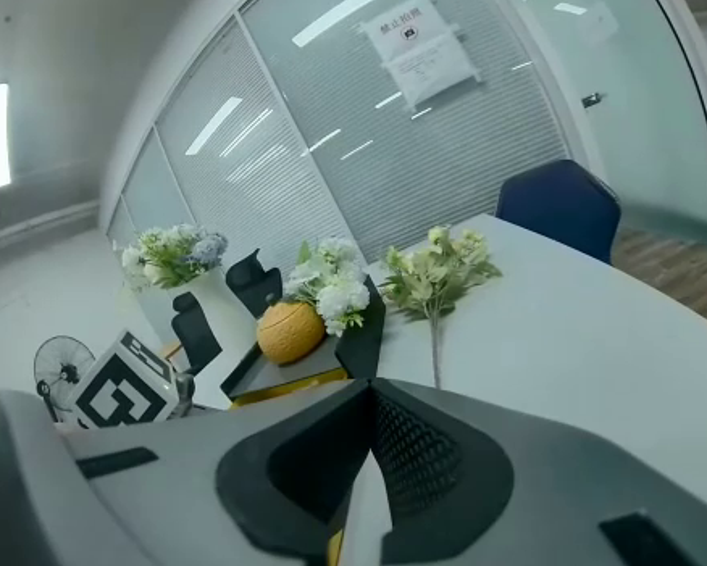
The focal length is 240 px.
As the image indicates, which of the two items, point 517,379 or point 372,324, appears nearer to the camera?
point 517,379

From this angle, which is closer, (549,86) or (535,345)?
(535,345)

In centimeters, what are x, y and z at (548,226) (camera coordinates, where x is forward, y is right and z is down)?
(61.7, 60.8, -16.8)

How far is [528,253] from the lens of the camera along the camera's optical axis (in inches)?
14.32

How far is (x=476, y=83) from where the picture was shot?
28.87 inches

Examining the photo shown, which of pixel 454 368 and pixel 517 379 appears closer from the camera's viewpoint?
pixel 517 379

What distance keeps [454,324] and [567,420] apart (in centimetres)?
19.6

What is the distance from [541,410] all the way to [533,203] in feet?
2.493

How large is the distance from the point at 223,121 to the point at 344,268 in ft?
4.967

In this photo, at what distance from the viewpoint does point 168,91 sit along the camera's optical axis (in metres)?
1.247

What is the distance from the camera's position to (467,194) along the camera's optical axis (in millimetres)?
950

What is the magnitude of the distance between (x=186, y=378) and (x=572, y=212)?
947 millimetres

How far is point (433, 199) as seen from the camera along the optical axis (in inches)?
39.90

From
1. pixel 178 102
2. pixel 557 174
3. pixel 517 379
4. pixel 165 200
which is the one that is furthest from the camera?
pixel 165 200

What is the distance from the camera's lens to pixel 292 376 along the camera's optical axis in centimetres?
28.9

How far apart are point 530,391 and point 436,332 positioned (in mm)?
139

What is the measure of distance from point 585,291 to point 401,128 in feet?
3.268

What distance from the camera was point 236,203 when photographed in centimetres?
142.8

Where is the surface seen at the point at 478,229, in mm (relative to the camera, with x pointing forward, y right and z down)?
(616, 348, -145)

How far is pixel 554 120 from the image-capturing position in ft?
2.238

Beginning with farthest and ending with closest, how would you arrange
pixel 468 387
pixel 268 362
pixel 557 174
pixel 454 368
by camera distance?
1. pixel 557 174
2. pixel 268 362
3. pixel 454 368
4. pixel 468 387

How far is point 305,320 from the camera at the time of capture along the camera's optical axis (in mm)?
320

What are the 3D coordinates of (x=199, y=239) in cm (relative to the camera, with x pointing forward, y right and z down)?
(41.5, -29.0, -7.7)
